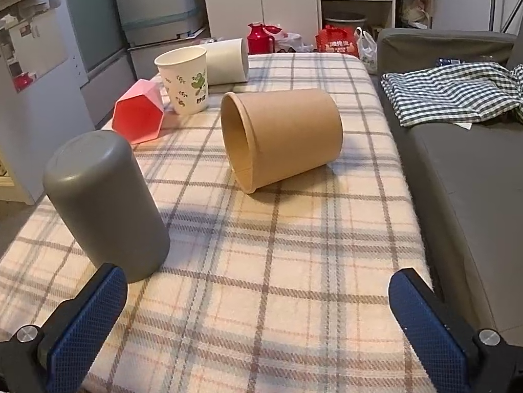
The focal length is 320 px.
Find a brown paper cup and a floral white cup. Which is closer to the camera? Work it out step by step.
Brown paper cup: pixel (278, 136), depth ≈ 24.2 cm
Floral white cup: pixel (183, 71), depth ≈ 37.9 cm
Comparison: 24.2 < 37.9
Closer to the camera: brown paper cup
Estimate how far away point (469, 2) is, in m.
1.19
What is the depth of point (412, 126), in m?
0.73
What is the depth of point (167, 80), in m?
0.39
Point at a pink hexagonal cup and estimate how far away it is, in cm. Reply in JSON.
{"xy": [138, 110], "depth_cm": 35.8}
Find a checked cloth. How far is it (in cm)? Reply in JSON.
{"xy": [263, 339], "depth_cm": 17.8}
